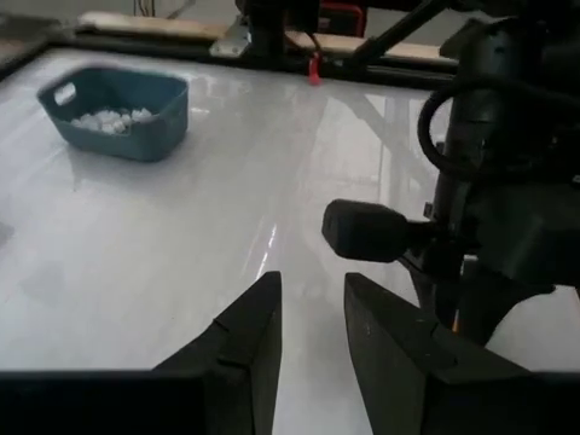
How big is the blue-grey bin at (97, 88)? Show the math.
Actual span ≈ 15.9 cm
Edges: (39, 99), (186, 123)
Span in the image = √((186 − 39)² + (123 − 99)²) = 149 px
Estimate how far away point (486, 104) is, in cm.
19.9
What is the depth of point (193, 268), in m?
0.330
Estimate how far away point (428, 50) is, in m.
0.619
